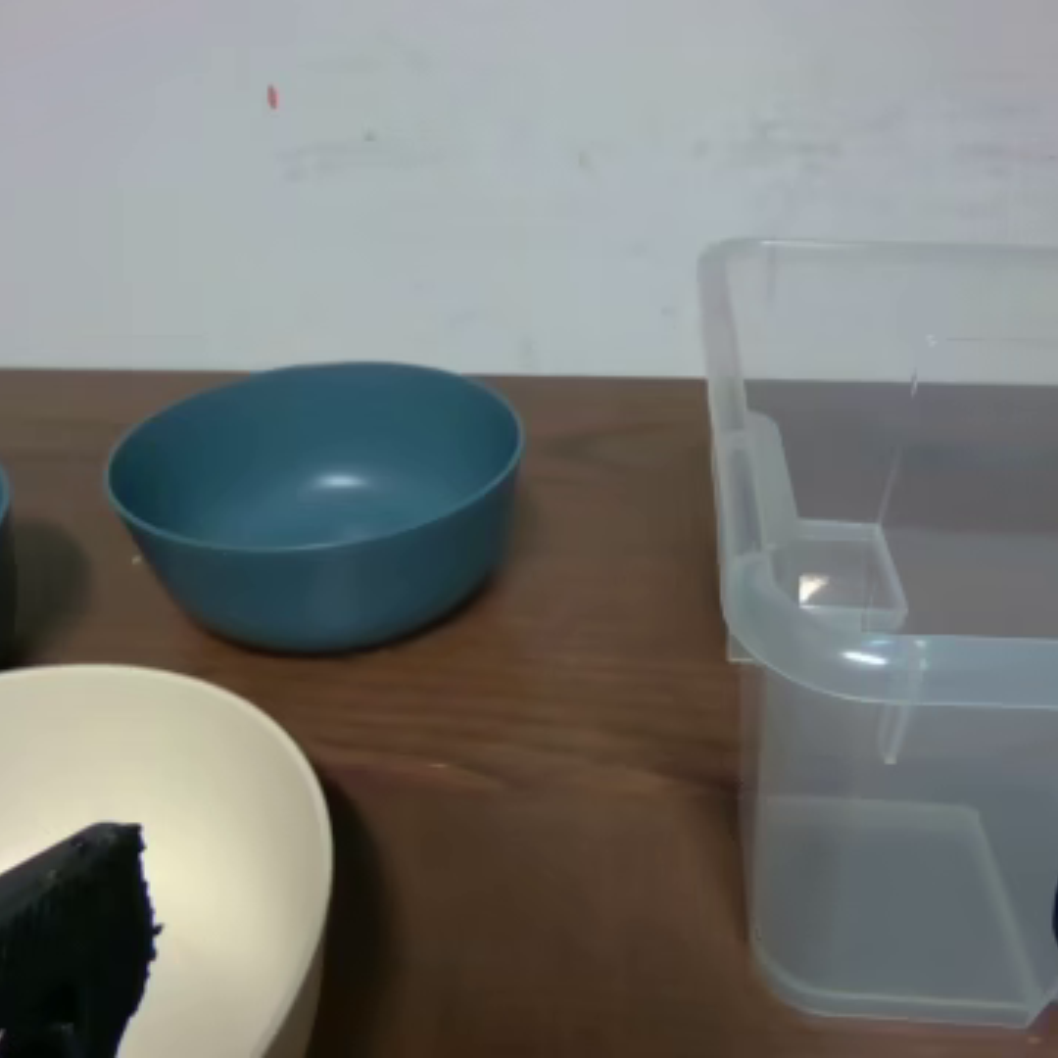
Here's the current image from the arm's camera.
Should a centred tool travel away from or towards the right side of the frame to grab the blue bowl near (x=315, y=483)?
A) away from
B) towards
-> A
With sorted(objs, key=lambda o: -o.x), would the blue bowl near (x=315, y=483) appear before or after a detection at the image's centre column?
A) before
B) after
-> B
